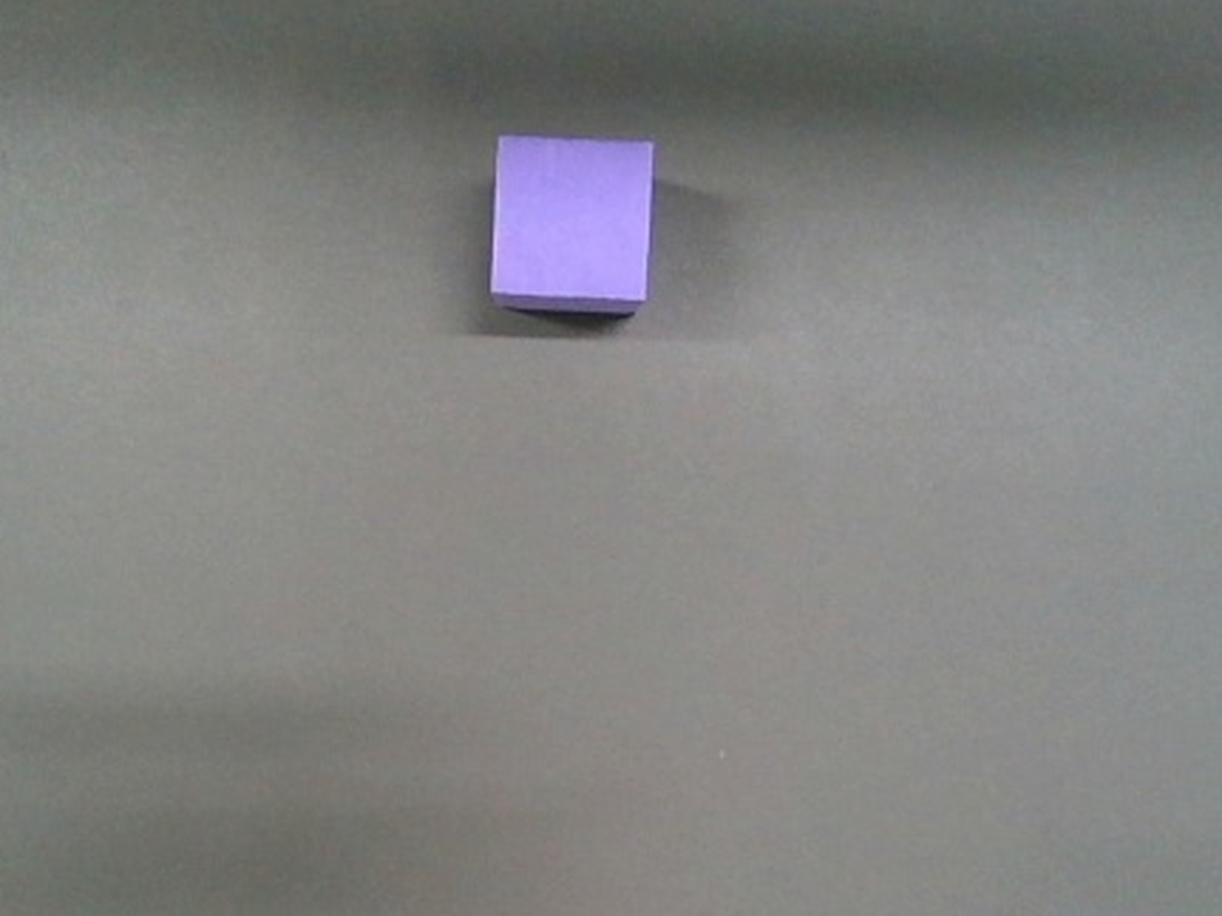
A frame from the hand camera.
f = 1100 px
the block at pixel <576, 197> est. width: 0.060 m
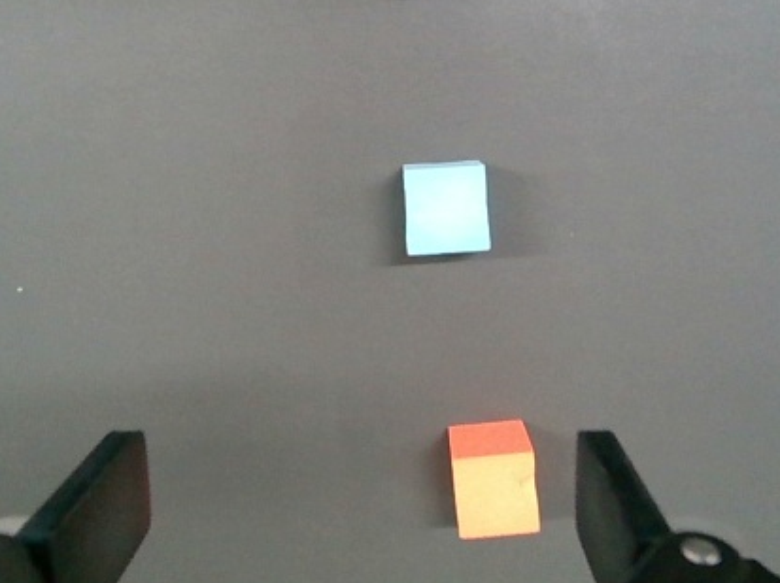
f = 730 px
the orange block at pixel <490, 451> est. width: 0.058 m
